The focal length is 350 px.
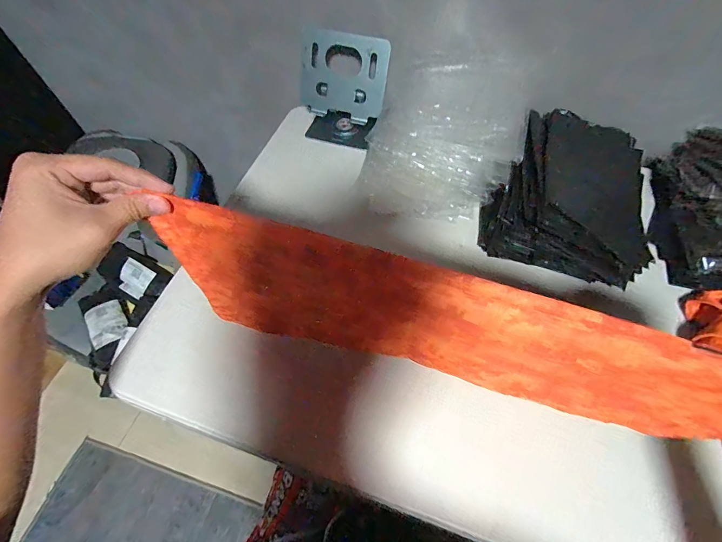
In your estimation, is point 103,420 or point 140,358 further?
point 103,420

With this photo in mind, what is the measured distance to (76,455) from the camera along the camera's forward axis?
1039 mm

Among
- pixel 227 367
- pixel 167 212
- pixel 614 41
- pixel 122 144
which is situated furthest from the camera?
pixel 122 144

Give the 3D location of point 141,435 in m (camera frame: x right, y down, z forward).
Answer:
(-0.696, 0.520, 1.120)

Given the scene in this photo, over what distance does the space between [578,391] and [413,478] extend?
0.192 meters

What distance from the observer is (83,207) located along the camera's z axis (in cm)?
26.7

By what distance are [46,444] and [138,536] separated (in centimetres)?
39.3

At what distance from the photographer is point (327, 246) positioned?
0.901ft

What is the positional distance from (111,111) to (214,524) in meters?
1.206

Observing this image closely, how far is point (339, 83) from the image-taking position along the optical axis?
607 mm

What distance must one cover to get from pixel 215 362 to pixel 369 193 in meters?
0.329

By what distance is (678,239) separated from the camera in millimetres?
503

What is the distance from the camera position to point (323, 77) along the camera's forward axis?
1.991ft

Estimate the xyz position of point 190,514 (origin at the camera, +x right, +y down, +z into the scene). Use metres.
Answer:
(-0.470, 0.672, 0.978)

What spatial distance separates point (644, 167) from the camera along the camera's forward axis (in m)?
0.572

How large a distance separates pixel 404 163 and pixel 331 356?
0.301m

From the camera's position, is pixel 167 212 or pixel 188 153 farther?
pixel 188 153

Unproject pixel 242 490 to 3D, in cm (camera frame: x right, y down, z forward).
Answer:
(-36.1, 66.9, 108.2)

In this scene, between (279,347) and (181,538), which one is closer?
(279,347)

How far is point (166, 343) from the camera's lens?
0.450m

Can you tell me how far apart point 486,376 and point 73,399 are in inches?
51.21

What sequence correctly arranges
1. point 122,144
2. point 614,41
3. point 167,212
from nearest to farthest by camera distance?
point 167,212 → point 614,41 → point 122,144

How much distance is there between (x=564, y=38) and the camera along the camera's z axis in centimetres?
51.1
